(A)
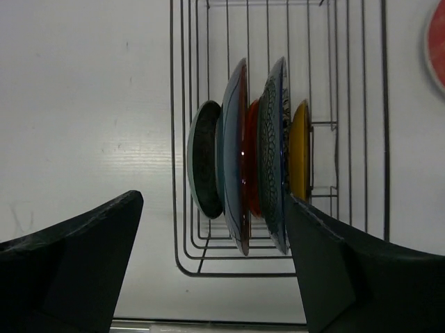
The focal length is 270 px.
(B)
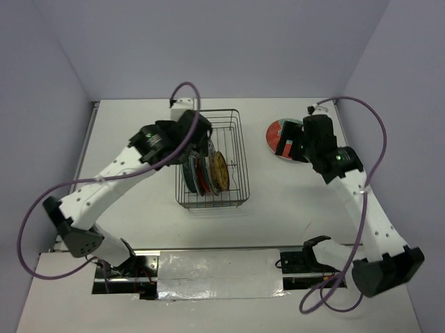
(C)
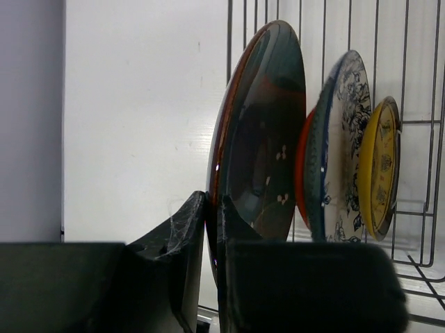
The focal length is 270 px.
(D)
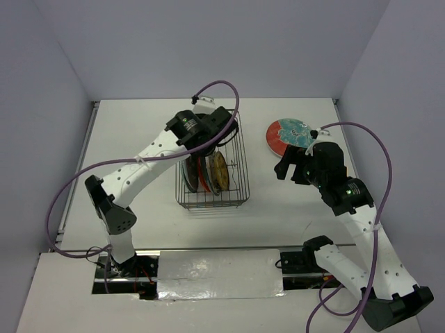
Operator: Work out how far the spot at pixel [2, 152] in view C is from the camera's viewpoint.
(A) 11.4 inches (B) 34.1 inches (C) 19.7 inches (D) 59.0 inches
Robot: (C)
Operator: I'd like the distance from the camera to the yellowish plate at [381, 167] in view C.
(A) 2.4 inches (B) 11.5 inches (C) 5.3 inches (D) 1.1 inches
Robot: (B)
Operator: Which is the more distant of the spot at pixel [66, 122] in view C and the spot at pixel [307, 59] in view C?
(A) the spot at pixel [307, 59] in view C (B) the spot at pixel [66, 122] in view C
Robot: (B)
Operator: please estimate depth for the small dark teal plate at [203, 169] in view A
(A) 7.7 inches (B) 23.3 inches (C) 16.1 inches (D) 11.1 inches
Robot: (D)
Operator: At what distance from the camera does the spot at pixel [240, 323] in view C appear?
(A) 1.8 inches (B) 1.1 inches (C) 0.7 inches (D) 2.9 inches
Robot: (B)
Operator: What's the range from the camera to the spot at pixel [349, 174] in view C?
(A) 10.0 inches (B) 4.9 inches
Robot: (A)
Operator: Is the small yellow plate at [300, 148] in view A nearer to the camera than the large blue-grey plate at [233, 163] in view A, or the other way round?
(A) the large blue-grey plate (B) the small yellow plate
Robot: (A)
